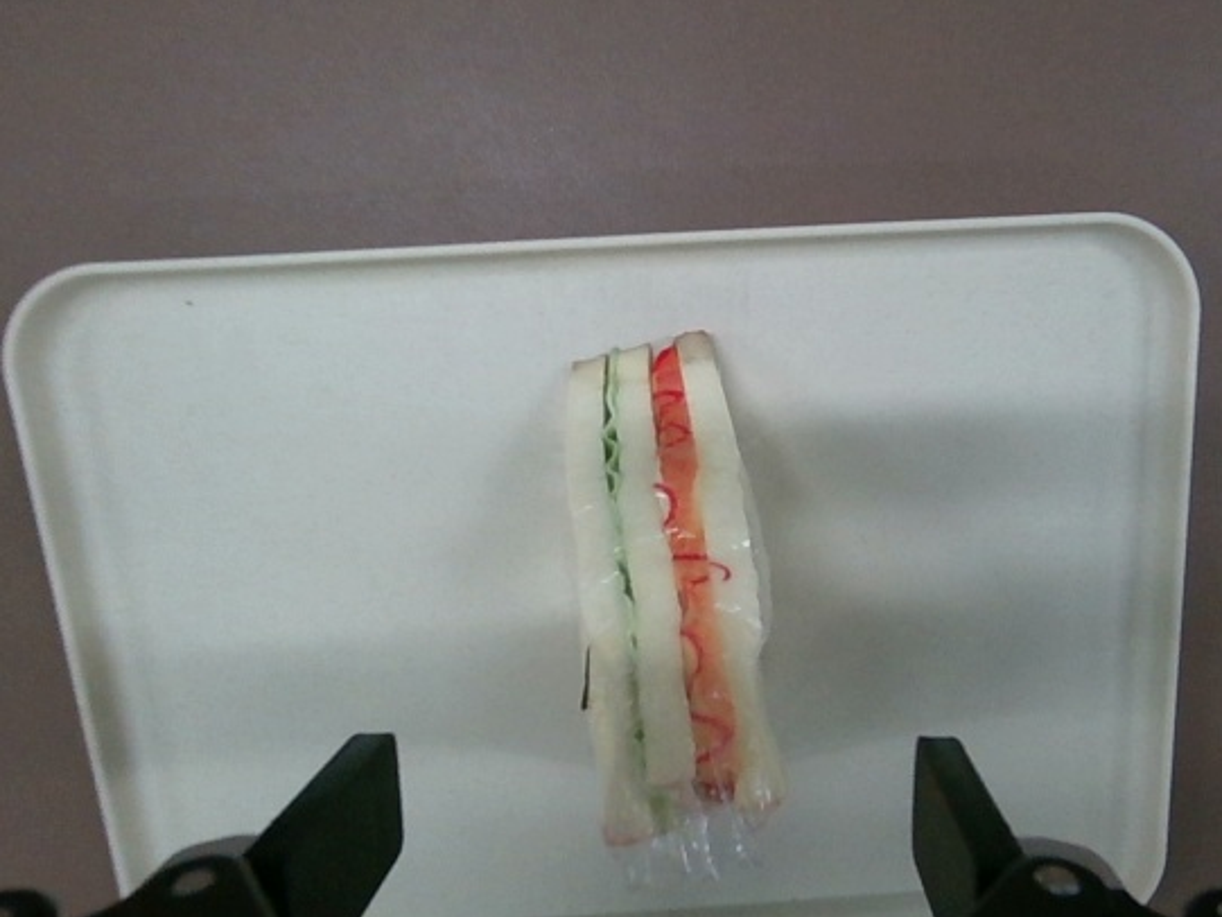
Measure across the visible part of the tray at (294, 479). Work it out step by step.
True size ≈ 38.3 cm
Edges: (63, 638), (1182, 579)
Size in pixels = √((1182 − 63)² + (638 − 579)²) = 1121 px
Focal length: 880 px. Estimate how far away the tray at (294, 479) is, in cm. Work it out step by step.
Distance = focal length × true size ÷ size in pixels = 880 × 38.3 ÷ 1121 = 30.1 cm
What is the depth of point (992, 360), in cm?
29.4
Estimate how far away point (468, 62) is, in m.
0.27
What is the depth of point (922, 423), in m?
0.30
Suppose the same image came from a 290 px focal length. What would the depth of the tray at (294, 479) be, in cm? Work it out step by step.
Distance = focal length × true size ÷ size in pixels = 290 × 38.3 ÷ 1121 = 9.9 cm
